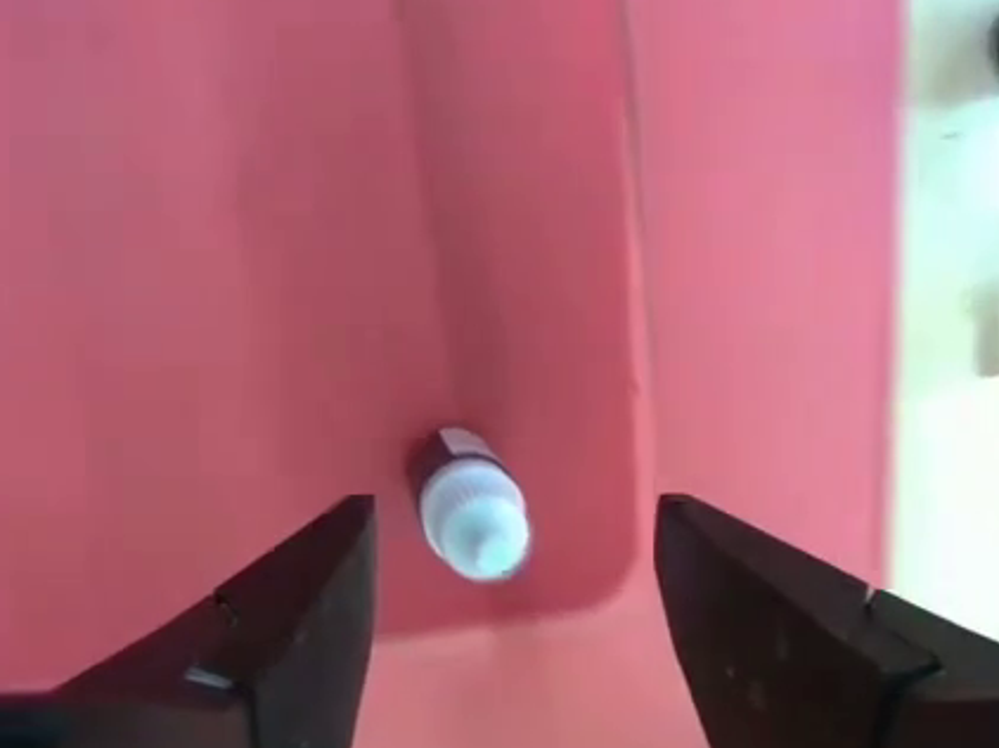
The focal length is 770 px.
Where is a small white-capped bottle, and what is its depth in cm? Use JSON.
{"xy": [472, 505], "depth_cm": 12.3}
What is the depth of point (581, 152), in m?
0.156
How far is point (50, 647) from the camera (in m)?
0.156
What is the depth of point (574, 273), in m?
0.160
